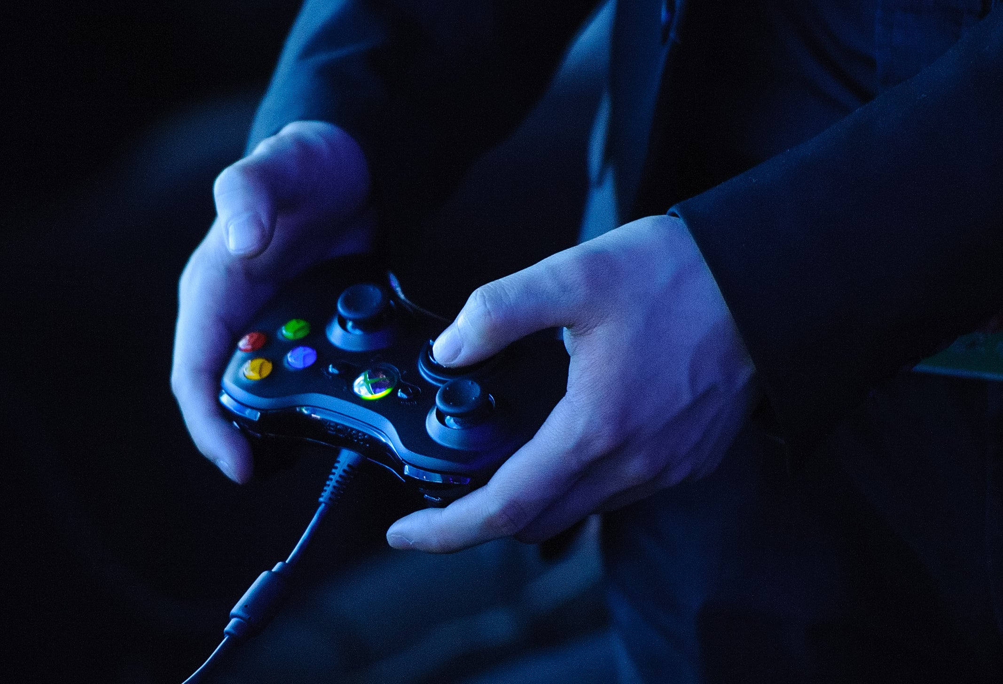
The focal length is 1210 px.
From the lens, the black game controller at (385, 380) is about forty-eight centimetres away.
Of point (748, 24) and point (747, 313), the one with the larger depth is point (748, 24).
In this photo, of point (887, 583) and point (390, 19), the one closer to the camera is point (887, 583).
